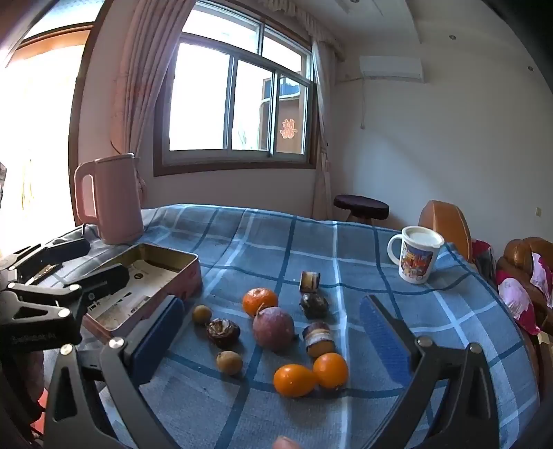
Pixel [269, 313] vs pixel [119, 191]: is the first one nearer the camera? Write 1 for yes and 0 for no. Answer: 1
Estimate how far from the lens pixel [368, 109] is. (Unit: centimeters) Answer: 203.1 centimetres
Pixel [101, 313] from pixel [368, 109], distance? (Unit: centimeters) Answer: 285.1 centimetres
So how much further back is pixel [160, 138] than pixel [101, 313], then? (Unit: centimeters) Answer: 84.5 centimetres
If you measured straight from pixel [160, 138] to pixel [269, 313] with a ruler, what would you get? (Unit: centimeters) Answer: 127.9 centimetres
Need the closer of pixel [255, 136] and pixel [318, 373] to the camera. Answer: pixel [318, 373]
